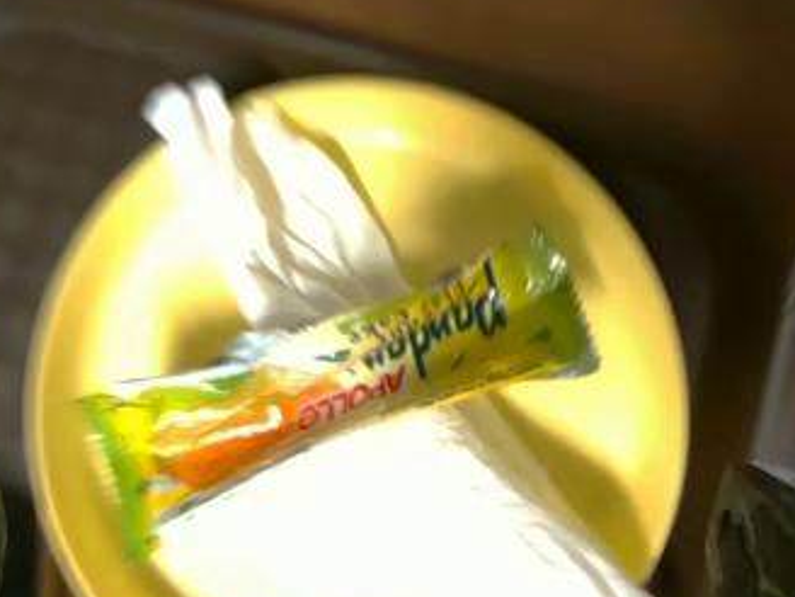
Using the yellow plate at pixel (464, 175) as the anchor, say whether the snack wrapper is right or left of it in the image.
Left.
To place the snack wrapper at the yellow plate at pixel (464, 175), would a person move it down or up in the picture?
Up.
